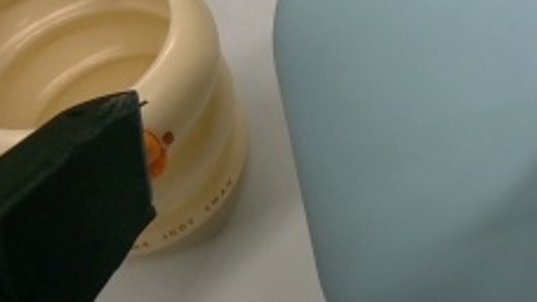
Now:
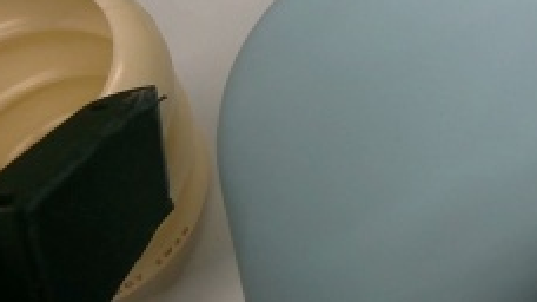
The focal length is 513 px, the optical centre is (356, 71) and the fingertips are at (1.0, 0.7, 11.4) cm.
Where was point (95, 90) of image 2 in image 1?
[148, 68]
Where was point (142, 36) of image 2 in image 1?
[194, 7]
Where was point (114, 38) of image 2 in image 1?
[171, 8]
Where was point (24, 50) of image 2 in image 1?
[90, 30]
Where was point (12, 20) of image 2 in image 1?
[83, 0]
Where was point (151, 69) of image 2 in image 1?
[198, 46]
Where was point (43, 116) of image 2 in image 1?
[102, 89]
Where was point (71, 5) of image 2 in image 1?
out of view
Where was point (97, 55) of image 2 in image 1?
[151, 34]
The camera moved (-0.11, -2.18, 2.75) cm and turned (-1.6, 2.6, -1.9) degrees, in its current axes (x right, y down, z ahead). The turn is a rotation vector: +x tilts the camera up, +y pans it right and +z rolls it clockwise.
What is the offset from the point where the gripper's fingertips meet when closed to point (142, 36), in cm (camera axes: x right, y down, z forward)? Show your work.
In image 1: (194, 7)
Lens distortion: small
With the camera's turn undone = (194, 7) rotated by (1.6, -2.6, 1.9) degrees = (170, -15)
Parallax in y = -15 - 36 = -51 px
Pixels from centre = -15 - 71 = -86 px
Depth = (focal length * move down - pixels from centre * move ahead) / parallax = (513 * (-2.18) - (-86) * 2.75) / (-51) = (-1118.34 - (-236.5)) / (-51) = -881.84 / (-51) = 17.3 cm
Right of the camera = (x - centre x) * depth / focal length = (142 - 356) * 17.3 / 513 = -7.2 cm
Down from the camera = (y - centre y) * depth / focal length = (36 - 71) * 17.3 / 513 = -1.2 cm
Offset = (right, down, depth) - fingertips = (-7.2, -1.2, 17.3) - (1.0, 0.7, 11.4) = (-8.2, -1.9, 5.9) cm
If I closed now, would that point be between the fingertips? no
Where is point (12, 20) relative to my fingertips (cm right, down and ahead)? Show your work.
In image 1: (83, 0)
Lens distortion: small
With the camera's turn undone = (83, 0) rotated by (1.6, -2.6, 1.9) degrees = (54, -26)
Parallax in y = -26 - 20 = -46 px
Pixels from centre = -26 - 71 = -97 px
Depth = (focal length * move down - pixels from centre * move ahead) / parallax = (513 * (-2.18) - (-97) * 2.75) / (-46) = (-1118.34 - (-266.75)) / (-46) = -851.59 / (-46) = 18.5 cm
Right of the camera = (x - centre x) * depth / focal length = (12 - 356) * 18.5 / 513 = -12.4 cm
Down from the camera = (y - centre y) * depth / focal length = (20 - 71) * 18.5 / 513 = -1.8 cm
Offset = (right, down, depth) - fingertips = (-12.4, -1.8, 18.5) - (1.0, 0.7, 11.4) = (-13.4, -2.5, 7.1) cm
If I closed now, would that point be between the fingertips? no
